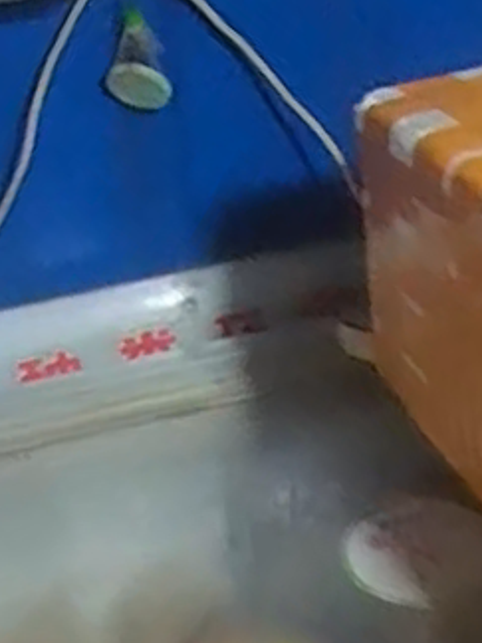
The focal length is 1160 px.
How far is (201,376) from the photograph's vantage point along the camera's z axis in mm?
1123

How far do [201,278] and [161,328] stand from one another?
0.223 feet

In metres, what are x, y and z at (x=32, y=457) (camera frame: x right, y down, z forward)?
(-0.197, 0.127, 1.112)

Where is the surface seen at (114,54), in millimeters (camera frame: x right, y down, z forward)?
(-124, -259, 1105)

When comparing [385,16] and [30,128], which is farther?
[385,16]

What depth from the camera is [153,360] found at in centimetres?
120.9

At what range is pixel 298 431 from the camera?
44.20 inches

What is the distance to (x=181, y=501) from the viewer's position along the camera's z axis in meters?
1.137

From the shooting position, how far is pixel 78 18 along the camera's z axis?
1.040 metres

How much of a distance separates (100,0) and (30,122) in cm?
14.1

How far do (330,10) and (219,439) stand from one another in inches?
20.59

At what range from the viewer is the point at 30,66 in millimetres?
1076

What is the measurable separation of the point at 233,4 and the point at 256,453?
50.4 centimetres

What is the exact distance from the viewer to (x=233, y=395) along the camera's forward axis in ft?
3.664

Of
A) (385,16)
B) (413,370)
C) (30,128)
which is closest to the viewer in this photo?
(413,370)

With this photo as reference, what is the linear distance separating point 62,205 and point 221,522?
1.157 feet

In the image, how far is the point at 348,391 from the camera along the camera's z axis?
3.634ft

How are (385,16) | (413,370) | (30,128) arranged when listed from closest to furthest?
(413,370)
(30,128)
(385,16)

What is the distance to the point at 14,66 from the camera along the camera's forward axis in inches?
42.59

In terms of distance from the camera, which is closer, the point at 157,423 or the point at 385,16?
the point at 157,423

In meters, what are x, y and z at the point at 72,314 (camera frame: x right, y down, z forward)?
(-0.169, -0.007, 1.166)

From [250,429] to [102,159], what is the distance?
31.4 cm

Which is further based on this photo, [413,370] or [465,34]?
[465,34]
